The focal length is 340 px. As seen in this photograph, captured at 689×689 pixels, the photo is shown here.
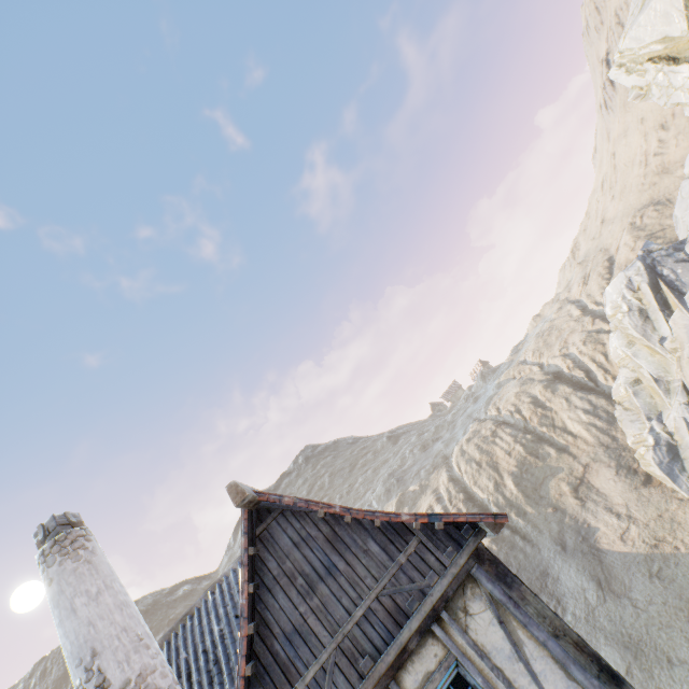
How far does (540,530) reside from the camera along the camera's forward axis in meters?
27.5

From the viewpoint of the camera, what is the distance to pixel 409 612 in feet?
15.5

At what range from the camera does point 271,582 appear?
16.6 ft

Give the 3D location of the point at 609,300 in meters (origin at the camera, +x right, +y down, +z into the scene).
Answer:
(22.34, -3.67, 29.00)

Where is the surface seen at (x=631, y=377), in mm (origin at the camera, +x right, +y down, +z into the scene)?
(23319, 2669, 28000)

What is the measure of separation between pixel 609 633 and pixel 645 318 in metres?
20.2

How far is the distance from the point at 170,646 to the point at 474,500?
36.6m

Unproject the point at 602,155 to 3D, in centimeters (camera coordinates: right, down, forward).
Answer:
(4657, -3412, 6222)

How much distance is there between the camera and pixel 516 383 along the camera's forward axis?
47.0m

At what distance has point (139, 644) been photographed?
479 cm

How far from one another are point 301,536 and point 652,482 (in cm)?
2807

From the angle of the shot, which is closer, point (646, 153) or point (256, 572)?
point (256, 572)

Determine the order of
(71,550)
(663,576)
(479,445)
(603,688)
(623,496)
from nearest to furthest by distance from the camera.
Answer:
1. (603,688)
2. (71,550)
3. (663,576)
4. (623,496)
5. (479,445)

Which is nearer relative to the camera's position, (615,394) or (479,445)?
(615,394)

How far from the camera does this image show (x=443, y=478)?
1799 inches

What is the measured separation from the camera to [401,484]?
56.7m

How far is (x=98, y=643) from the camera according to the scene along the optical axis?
4629 millimetres

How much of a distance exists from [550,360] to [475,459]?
15.8m

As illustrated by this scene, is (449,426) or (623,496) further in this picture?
(449,426)

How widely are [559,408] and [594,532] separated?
523 inches

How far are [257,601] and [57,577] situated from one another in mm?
3016

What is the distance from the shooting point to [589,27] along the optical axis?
6344cm

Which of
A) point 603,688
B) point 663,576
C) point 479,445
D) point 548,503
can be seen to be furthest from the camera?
point 479,445
